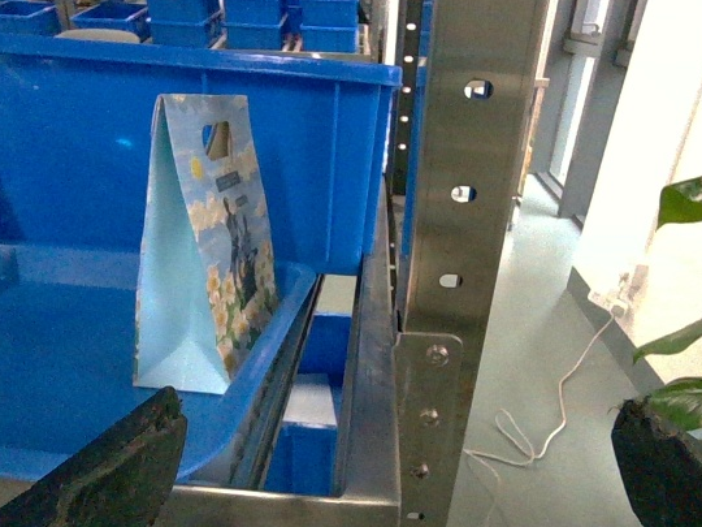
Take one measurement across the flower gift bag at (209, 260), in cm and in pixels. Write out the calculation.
Physical size ≈ 16.8 cm
Opposite edges: (200, 390), (222, 97)
Size in pixels = sqrt((222 - 200)^2 + (390 - 97)^2) = 294 px
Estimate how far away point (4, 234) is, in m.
0.442
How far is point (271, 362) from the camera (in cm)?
27.2
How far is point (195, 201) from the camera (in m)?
0.257
